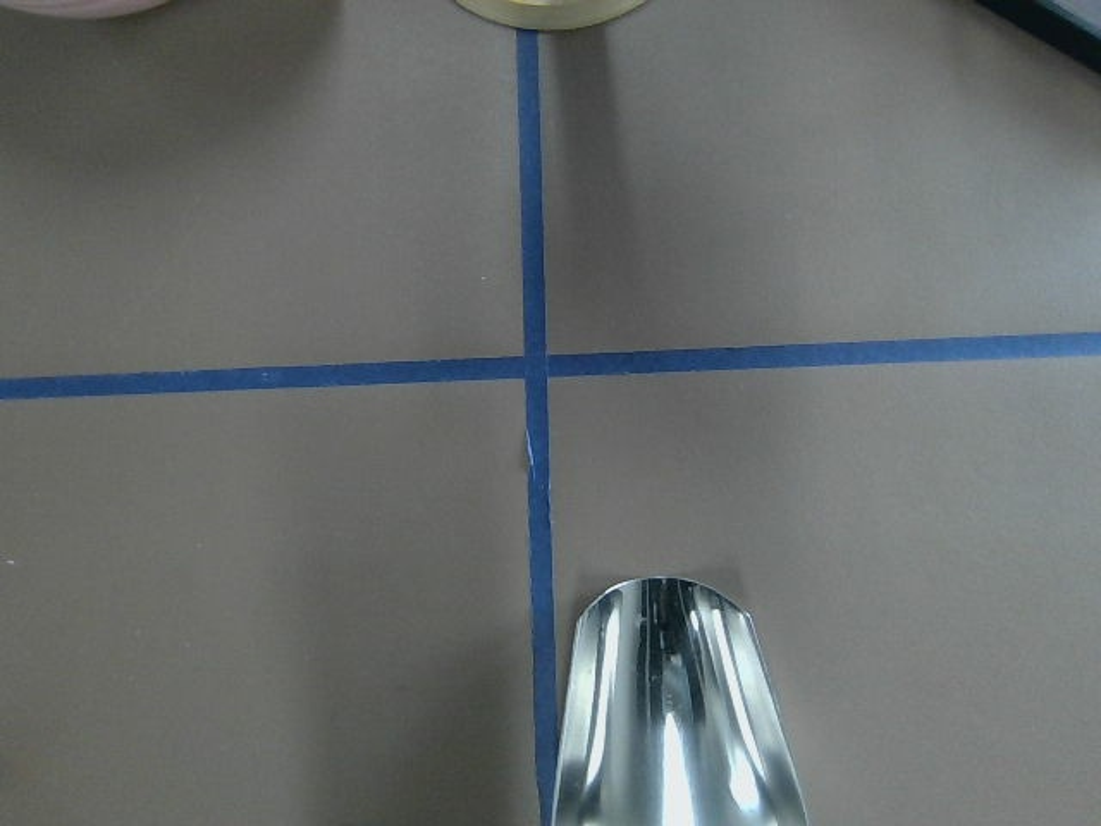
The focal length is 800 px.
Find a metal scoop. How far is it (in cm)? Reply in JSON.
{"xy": [675, 740], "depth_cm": 31.5}
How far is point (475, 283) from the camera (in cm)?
36.0
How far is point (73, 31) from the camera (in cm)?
38.2
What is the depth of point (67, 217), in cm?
37.3
